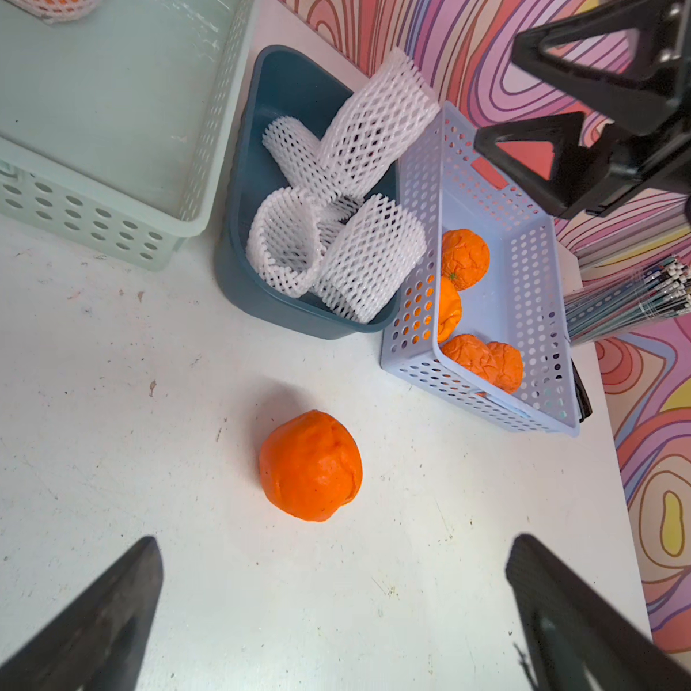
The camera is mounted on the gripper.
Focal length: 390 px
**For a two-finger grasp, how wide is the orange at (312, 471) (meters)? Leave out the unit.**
0.069

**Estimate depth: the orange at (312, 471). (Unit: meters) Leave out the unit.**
0.257

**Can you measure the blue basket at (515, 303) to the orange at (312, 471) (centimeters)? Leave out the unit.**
45.8

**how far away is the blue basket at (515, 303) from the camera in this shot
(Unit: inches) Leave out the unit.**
23.1

